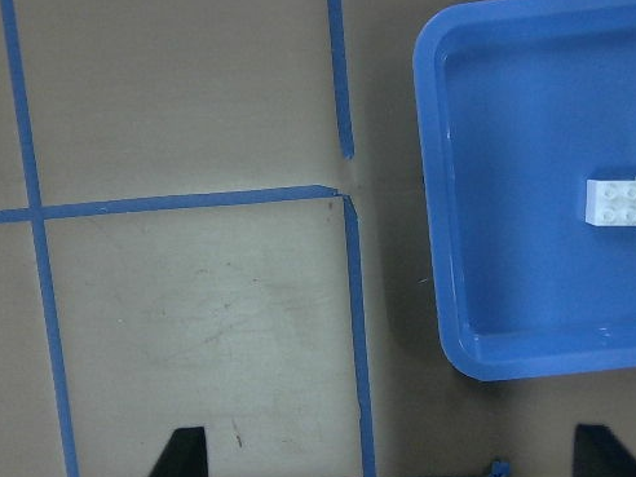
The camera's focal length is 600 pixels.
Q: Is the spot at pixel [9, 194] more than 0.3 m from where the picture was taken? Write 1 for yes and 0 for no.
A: 1
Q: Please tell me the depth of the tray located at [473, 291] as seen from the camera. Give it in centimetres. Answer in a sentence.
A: Looking through the camera, the tray located at [473, 291] is about 45.4 cm away.
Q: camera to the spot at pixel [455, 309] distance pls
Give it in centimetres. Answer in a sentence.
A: Looking through the camera, the spot at pixel [455, 309] is about 42.7 cm away.
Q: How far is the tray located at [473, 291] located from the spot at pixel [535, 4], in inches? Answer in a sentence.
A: The tray located at [473, 291] and the spot at pixel [535, 4] are 8.3 in apart.
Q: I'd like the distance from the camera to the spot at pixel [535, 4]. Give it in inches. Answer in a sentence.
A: From where the picture was taken, the spot at pixel [535, 4] is about 15.3 in away.
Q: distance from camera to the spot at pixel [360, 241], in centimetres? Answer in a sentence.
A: Relative to the camera, the spot at pixel [360, 241] sits at a depth of 45.5 cm.
